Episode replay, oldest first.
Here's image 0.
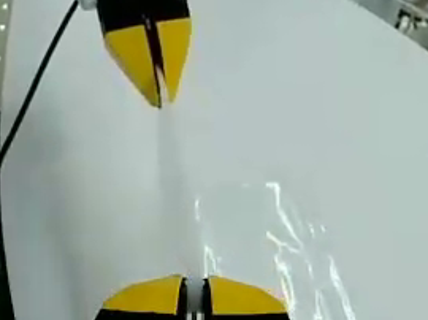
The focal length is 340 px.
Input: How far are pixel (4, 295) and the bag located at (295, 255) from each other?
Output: 235 mm
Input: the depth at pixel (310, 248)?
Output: 276 mm
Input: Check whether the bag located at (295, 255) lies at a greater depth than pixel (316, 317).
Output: yep
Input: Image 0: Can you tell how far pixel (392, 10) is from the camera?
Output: 2325 mm
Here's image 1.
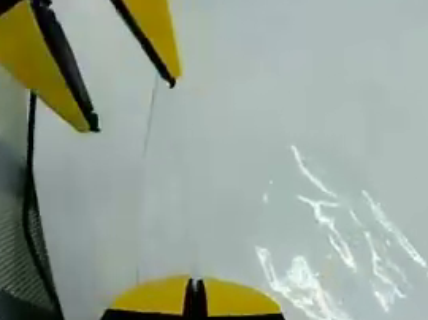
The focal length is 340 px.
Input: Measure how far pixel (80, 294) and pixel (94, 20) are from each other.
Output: 566 mm
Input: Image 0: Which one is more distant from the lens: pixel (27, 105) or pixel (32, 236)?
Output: pixel (27, 105)
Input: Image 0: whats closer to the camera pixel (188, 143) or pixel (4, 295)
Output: pixel (4, 295)
